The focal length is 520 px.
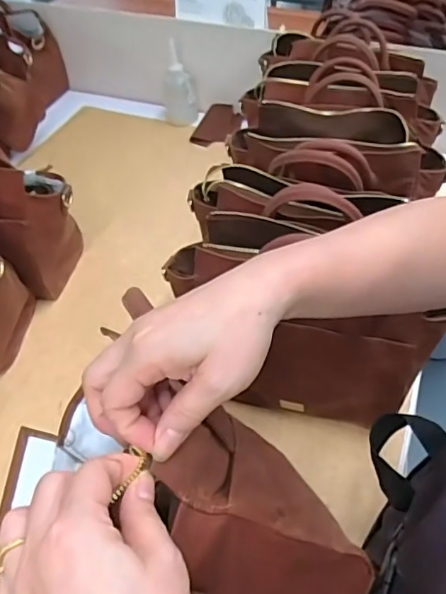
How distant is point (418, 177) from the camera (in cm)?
63.8

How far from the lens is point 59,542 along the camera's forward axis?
0.227 meters

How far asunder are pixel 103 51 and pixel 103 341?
0.659 metres

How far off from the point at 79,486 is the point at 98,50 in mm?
1009

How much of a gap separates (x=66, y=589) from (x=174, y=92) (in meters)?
0.940

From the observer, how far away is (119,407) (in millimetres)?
289

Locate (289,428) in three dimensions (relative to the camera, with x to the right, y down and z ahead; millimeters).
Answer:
(79, 154, 611)

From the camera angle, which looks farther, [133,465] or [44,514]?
[133,465]

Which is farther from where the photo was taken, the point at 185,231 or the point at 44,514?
the point at 185,231

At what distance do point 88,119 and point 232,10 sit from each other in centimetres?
36.3

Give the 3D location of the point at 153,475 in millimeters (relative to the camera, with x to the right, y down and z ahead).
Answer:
(-37, 97, 290)

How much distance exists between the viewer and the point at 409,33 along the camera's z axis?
3.200 ft

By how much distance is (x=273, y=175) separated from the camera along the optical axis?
61.1cm

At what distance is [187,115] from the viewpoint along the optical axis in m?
1.045

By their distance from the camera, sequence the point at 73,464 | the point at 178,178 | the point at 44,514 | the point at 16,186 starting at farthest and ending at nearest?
1. the point at 178,178
2. the point at 16,186
3. the point at 73,464
4. the point at 44,514

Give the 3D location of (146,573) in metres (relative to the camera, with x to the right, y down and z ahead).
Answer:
(-0.032, 0.117, 0.228)

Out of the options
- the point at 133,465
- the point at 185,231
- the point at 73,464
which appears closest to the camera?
the point at 133,465

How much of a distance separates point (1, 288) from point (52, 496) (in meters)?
0.417

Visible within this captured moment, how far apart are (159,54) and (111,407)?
2.969 ft

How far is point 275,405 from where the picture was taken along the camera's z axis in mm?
615

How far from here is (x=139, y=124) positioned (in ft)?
3.523

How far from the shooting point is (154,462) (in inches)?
11.62

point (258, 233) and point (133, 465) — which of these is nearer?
point (133, 465)
